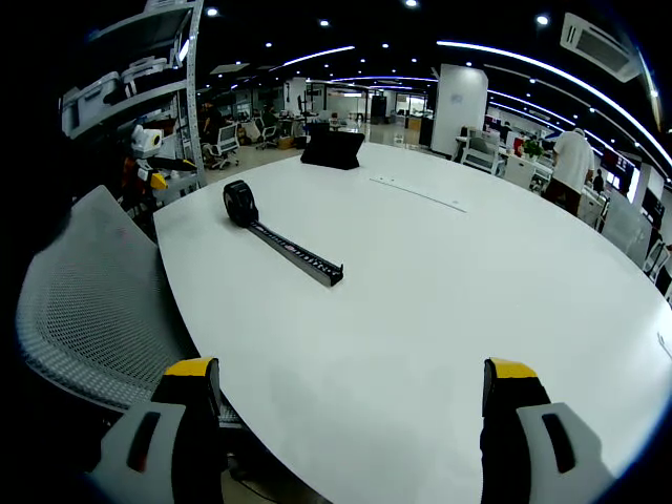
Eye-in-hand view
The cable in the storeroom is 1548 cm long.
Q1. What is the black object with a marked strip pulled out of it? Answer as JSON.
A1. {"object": "tape measure"}

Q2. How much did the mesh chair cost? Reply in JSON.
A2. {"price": null, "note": "can't tell from the photo"}

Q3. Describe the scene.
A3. A large white table fills most of the view, with a partly extended tape measure, a thin pale strip and a black object on it. A grey mesh chair and metal shelves are on the left. Behind the table is an open office with a dark ceiling, bright lights, more chairs and a person in a white top.

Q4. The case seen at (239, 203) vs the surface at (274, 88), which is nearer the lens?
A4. case seen at (239, 203)

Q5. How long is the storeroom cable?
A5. The storeroom cable is 1548 cm long.

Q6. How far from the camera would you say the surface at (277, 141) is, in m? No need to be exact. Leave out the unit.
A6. 4.1

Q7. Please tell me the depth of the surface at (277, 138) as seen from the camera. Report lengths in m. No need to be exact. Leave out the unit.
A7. 4.1

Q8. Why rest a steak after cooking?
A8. Resting a steak helps it keep more of its juices when it is cut.

